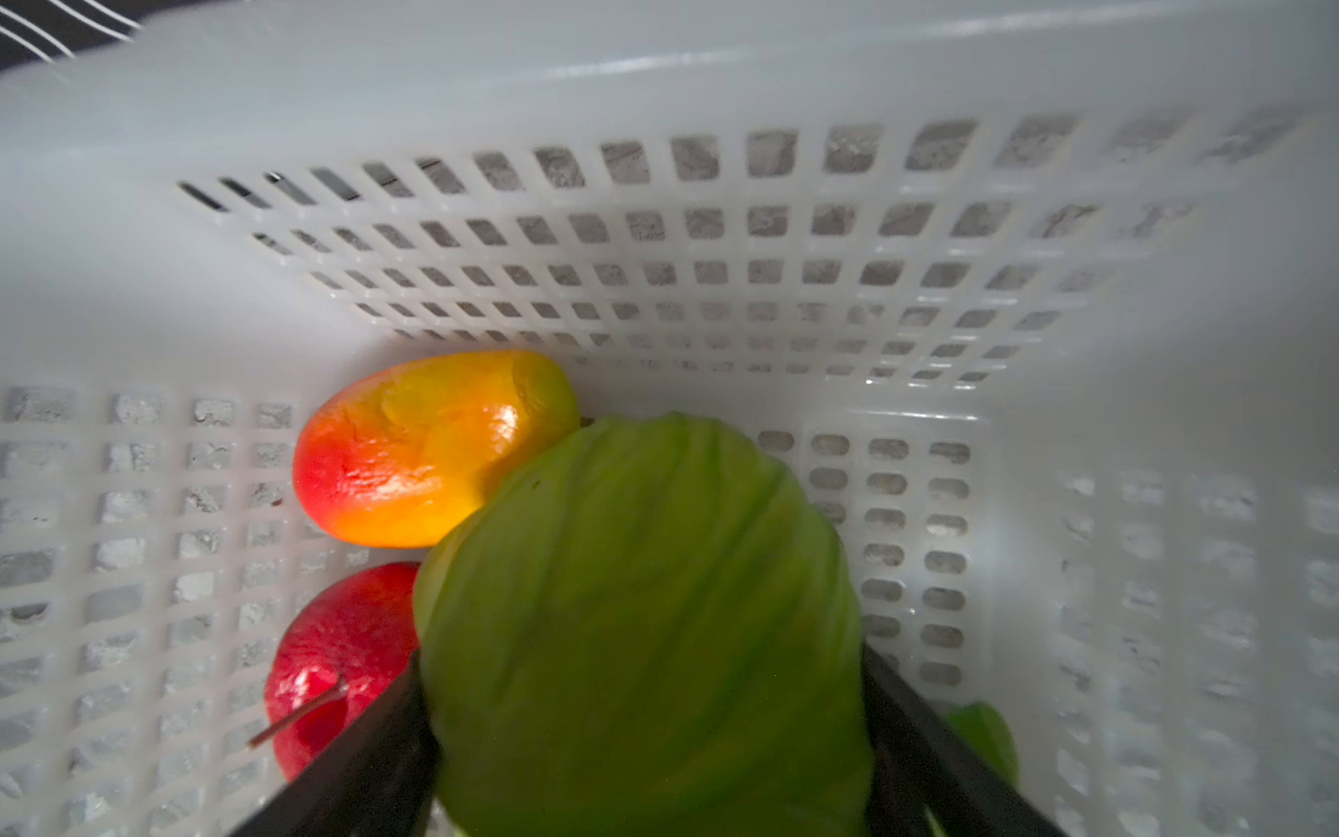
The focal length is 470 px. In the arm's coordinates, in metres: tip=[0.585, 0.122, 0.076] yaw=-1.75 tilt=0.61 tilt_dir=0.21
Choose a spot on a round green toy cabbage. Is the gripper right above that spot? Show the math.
Round green toy cabbage: pixel (639, 612)
Going straight down, the gripper lands at: (640, 672)
Error right in the image ≈ 0.006 m
Error up in the image ≈ 0.018 m
Image right, in the arm's axes = (cos(yaw), sin(yaw)) = (cos(-1.75), sin(-1.75)) = (-0.178, -0.984)
Image up, in the arm's axes = (-sin(yaw), cos(yaw)) = (0.984, -0.178)
Move = error right × image right + error up × image up = 0.006 × (-0.178, -0.984) + 0.018 × (0.984, -0.178) = (0.017, -0.009) m
New position = tip + move = (0.585, 0.122) + (0.017, -0.009) = (0.602, 0.113) m
Distance to move = √(0.017² + (-0.009)²) = 0.019 m
Lined up (within 0.02 m)? 0.019 < 0.02, so yes
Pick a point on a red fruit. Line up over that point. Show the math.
Red fruit: pixel (351, 637)
Going straight down, the gripper lands at: (640, 672)
Error right in the image ≈ -0.076 m
Error up in the image ≈ -0.002 m
Image right, in the arm's axes = (cos(yaw), sin(yaw)) = (cos(-1.75), sin(-1.75)) = (-0.178, -0.984)
Image up, in the arm's axes = (-sin(yaw), cos(yaw)) = (0.984, -0.178)
Move = error right × image right + error up × image up = -0.076 × (-0.178, -0.984) + (-0.002) × (0.984, -0.178) = (0.012, 0.075) m
New position = tip + move = (0.585, 0.122) + (0.012, 0.075) = (0.597, 0.197) m
Distance to move = √(0.012² + 0.075²) = 0.076 m
Lined up already (within 0.02 m)? 0.076 ≥ 0.02, so no
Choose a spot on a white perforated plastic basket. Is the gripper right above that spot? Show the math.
White perforated plastic basket: pixel (955, 239)
Going straight down, the gripper lands at: (640, 672)
Error right in the image ≈ 0.055 m
Error up in the image ≈ 0.072 m
Image right, in the arm's axes = (cos(yaw), sin(yaw)) = (cos(-1.75), sin(-1.75)) = (-0.178, -0.984)
Image up, in the arm's axes = (-sin(yaw), cos(yaw)) = (0.984, -0.178)
Move = error right × image right + error up × image up = 0.055 × (-0.178, -0.984) + 0.072 × (0.984, -0.178) = (0.061, -0.067) m
New position = tip + move = (0.585, 0.122) + (0.061, -0.067) = (0.646, 0.055) m
Distance to move = √(0.061² + (-0.067)²) = 0.091 m
Lined up (within 0.02 m)? 0.091 ≥ 0.02, so no
